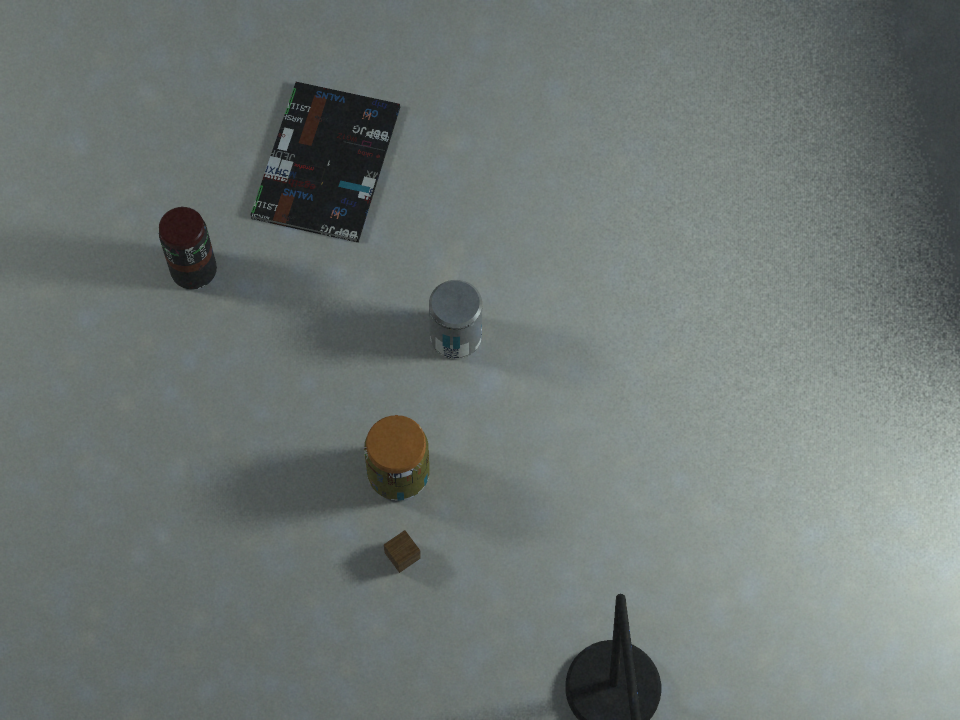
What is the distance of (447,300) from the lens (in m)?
2.526

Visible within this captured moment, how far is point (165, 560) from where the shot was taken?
2.482m

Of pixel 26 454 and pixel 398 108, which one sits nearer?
pixel 26 454

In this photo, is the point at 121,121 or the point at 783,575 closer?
the point at 783,575

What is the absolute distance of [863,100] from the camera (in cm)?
279.8

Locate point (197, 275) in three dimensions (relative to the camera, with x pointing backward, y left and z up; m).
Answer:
(-2.612, 0.402, 0.120)

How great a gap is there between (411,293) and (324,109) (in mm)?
334

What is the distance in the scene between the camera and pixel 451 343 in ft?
8.401

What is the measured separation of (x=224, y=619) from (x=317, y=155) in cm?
71.9

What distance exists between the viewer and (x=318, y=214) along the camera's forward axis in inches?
106.07

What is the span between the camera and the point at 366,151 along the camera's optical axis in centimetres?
274.0

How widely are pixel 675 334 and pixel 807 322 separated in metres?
0.192

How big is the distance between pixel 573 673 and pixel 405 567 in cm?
26.8

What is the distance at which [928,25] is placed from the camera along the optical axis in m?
2.857

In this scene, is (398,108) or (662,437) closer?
(662,437)

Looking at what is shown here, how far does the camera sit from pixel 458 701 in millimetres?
2404

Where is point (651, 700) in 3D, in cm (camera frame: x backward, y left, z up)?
(-238.9, -22.3, -44.3)
